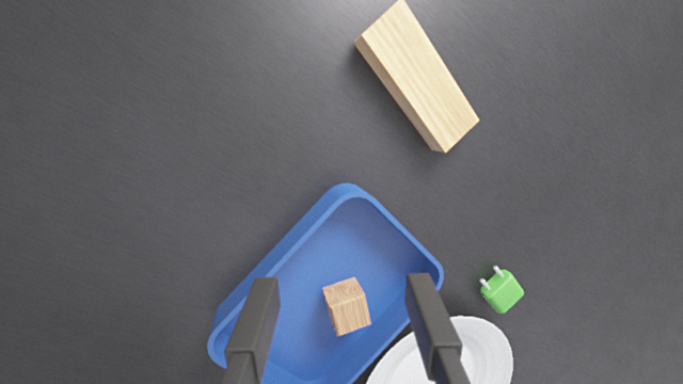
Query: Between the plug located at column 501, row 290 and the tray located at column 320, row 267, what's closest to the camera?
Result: The tray.
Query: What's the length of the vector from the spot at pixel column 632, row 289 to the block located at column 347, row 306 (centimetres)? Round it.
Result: Approx. 40 centimetres.
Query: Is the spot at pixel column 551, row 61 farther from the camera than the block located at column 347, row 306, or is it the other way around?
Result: The spot at pixel column 551, row 61.
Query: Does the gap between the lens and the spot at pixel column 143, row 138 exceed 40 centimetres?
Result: No.
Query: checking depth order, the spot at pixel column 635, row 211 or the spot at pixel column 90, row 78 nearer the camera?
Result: The spot at pixel column 90, row 78.
